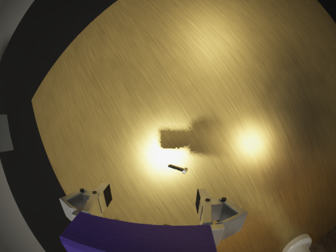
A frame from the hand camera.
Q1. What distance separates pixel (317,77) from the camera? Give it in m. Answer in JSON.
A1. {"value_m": 0.185}

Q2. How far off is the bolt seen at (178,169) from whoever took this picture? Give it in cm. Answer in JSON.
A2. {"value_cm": 25.6}

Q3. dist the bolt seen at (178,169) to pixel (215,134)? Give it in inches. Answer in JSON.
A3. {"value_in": 3.5}

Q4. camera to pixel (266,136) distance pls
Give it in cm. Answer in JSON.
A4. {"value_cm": 22.2}

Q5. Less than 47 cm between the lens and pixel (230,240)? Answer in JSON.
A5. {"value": true}

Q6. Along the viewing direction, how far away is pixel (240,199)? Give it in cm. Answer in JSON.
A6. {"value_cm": 23.6}

